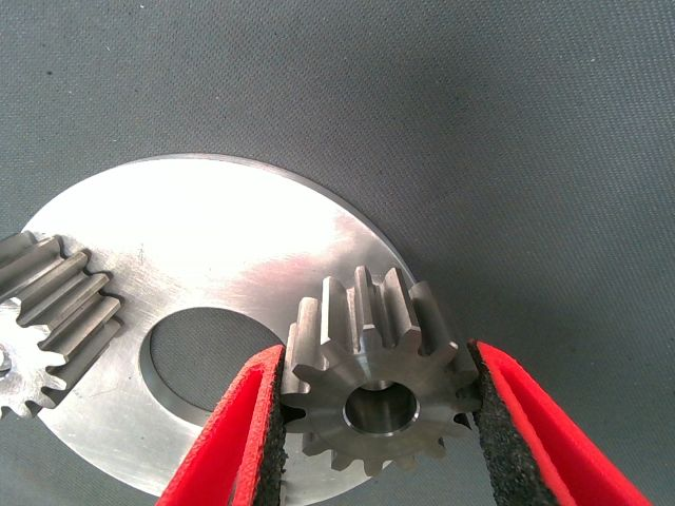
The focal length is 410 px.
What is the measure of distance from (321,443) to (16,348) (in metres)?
0.071

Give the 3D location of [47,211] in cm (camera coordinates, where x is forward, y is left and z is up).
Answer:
(10.5, 7.7, 1.3)

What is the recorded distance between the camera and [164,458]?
5.64 inches

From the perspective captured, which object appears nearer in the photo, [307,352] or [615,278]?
[307,352]

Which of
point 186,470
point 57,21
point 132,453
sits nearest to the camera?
point 186,470

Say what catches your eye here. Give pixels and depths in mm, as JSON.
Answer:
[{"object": "small silvery toothed metal gear", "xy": [378, 371], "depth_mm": 78}]

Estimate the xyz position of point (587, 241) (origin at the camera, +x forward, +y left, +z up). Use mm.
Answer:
(114, -70, 5)

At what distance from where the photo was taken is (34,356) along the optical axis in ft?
0.298

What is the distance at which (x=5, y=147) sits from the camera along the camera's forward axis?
10.6 cm

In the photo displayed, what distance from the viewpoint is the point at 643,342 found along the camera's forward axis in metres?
0.128

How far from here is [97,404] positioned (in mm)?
133

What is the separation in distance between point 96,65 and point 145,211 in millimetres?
36

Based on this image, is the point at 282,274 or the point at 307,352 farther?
the point at 282,274

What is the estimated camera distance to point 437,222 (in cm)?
11.2

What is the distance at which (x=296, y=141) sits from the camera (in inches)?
4.11

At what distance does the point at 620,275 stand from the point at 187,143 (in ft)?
0.418

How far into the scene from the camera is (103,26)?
3.68 inches

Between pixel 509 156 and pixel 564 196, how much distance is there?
0.020 metres
